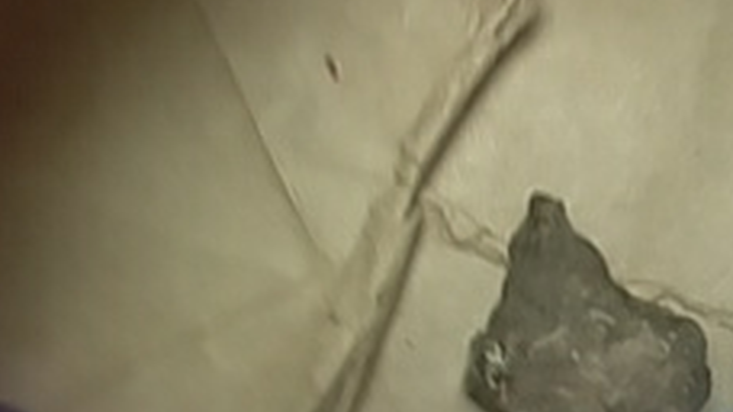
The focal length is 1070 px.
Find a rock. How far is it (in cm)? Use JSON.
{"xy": [580, 358], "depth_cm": 14.8}
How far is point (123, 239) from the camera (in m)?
0.184
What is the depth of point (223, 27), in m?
0.189
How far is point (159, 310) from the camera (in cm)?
18.1
